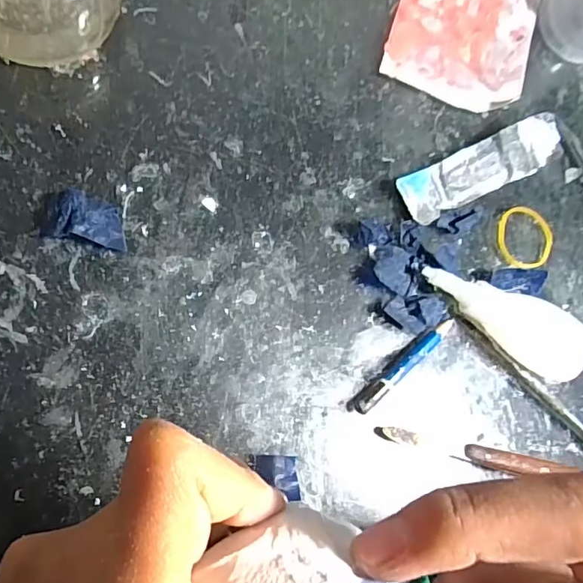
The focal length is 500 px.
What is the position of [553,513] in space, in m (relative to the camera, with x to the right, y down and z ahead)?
(0.046, 0.040, 0.092)

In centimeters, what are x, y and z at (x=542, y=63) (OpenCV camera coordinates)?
(13.4, -12.1, 32.7)

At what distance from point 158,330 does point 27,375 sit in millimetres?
62

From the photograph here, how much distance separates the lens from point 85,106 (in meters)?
0.242

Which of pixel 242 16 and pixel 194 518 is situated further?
pixel 242 16

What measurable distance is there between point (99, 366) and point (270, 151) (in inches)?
5.36

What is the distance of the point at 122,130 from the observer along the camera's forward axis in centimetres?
24.6

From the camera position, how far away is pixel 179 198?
24.4cm

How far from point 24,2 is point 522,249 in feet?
0.853

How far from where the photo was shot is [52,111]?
236 mm

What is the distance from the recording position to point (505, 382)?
0.893 ft

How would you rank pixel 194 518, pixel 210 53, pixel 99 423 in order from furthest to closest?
pixel 210 53, pixel 99 423, pixel 194 518

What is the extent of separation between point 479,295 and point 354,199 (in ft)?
0.252

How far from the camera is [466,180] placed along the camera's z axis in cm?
28.8

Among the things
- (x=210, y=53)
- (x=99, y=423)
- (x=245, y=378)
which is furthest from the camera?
(x=210, y=53)

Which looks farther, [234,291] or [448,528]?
[234,291]

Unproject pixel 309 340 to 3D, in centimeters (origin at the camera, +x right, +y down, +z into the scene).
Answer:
(0.8, 2.5, 24.6)

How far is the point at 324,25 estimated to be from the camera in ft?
0.959

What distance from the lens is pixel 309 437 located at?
23.7cm

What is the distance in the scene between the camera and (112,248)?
22.7cm

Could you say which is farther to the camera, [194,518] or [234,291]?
[234,291]

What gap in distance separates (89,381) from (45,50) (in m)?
0.152

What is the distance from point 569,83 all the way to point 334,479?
0.256 meters
